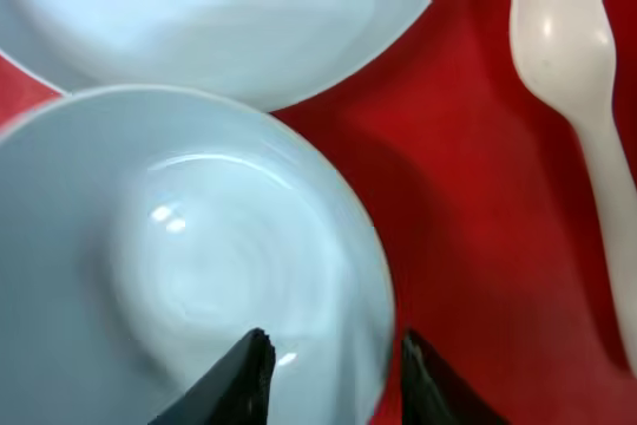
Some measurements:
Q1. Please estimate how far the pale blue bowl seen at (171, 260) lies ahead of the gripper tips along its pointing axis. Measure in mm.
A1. 37 mm.

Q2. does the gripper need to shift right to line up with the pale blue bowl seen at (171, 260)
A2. No.

